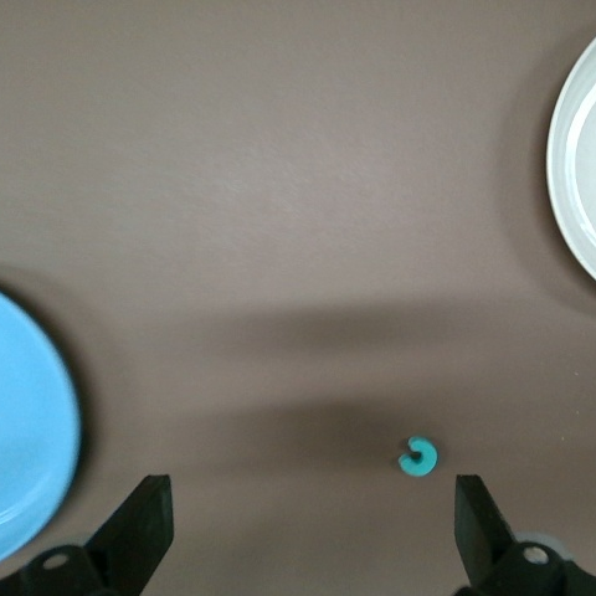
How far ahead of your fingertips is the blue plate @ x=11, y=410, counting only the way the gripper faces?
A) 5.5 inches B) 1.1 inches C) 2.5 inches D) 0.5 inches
A
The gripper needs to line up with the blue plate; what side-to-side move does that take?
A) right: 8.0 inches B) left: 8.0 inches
B
